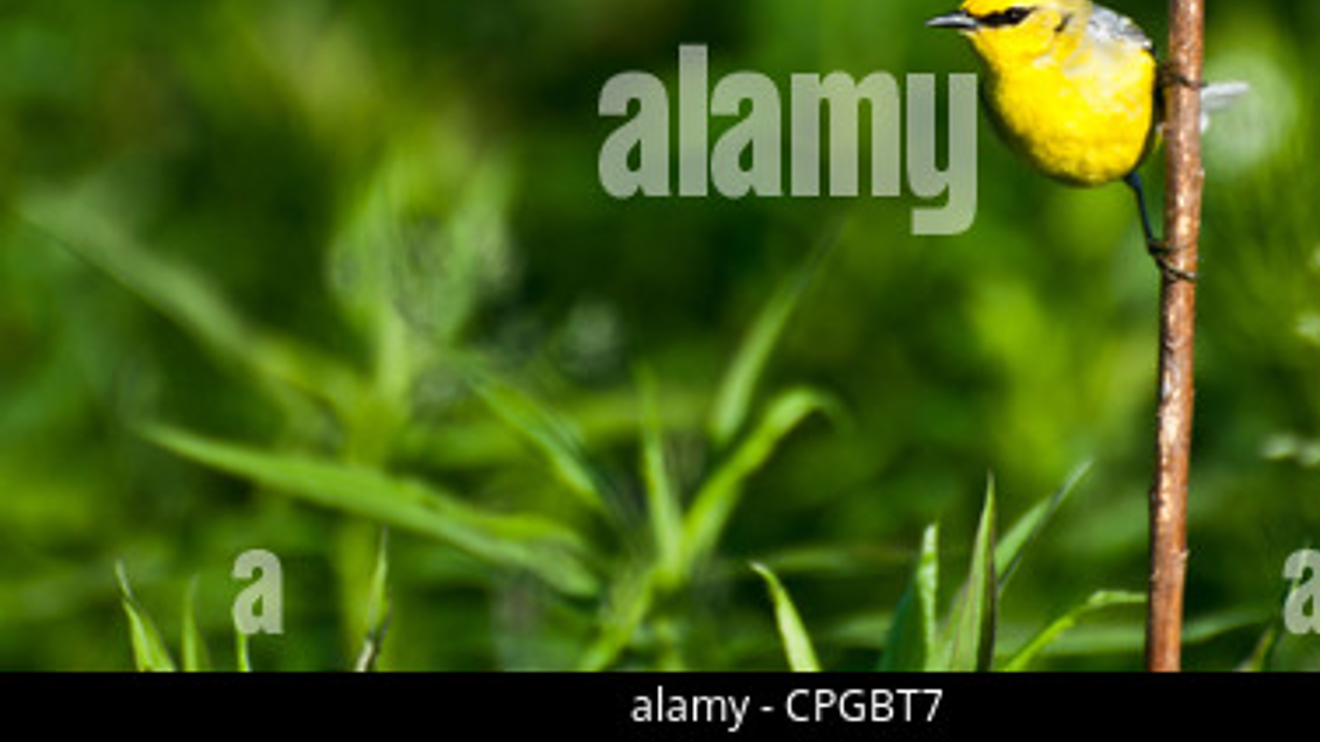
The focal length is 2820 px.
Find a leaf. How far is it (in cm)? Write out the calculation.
Location: (400, 505)
Endpoints: (148, 428), (593, 579)
Size in pixels = sqrt((593 - 148)^2 + (579 - 428)^2) = 470 px
Physical size ≈ 10.5 cm
Depth = focal length * physical size / size in pixels = 2820 * 10.5 / 470 = 63.0 cm
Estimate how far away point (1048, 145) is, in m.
0.545
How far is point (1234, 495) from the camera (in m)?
0.833
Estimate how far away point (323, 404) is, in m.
0.796
